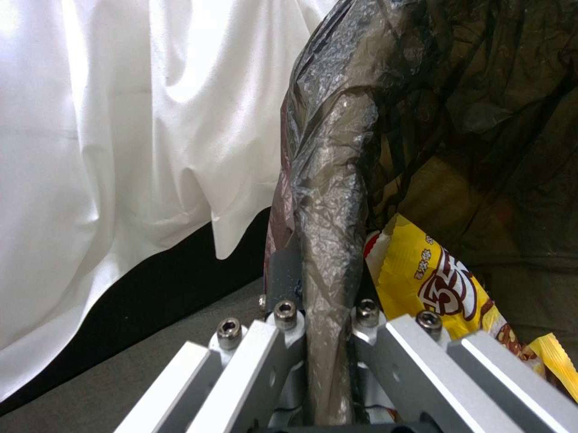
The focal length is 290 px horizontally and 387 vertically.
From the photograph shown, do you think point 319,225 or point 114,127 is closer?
point 319,225

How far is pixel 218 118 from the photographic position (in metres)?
0.241

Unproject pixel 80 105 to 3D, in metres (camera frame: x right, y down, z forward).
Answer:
(-0.163, -0.067, 0.229)

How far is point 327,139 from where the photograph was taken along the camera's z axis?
11.5cm

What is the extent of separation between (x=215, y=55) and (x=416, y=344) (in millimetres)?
216

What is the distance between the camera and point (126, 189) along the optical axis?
0.933ft

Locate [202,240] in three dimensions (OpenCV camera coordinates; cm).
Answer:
(-10.2, 2.0, 35.1)

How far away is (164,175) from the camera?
0.270 meters

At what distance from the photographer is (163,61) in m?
0.226

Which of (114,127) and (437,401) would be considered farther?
(114,127)

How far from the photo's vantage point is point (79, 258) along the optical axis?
10.50 inches

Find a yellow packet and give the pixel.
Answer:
(431, 279)

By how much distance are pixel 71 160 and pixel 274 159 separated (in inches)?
6.72

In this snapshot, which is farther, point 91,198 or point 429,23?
point 91,198

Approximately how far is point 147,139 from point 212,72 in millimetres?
86

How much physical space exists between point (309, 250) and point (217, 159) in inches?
6.38

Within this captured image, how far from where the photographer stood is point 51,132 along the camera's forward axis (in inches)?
9.06

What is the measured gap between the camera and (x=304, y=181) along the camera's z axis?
11.6 cm
